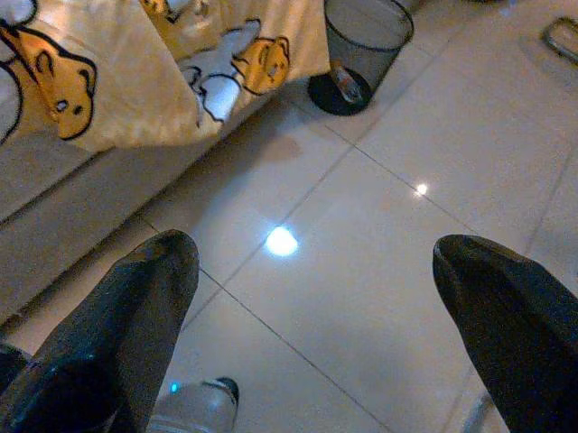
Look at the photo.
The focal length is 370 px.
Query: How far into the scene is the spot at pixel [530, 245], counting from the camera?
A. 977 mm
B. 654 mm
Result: A
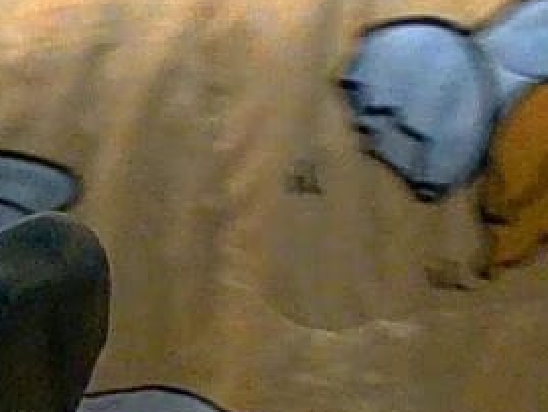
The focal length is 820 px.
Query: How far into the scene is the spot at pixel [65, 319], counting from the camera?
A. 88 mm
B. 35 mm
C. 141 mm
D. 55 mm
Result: A
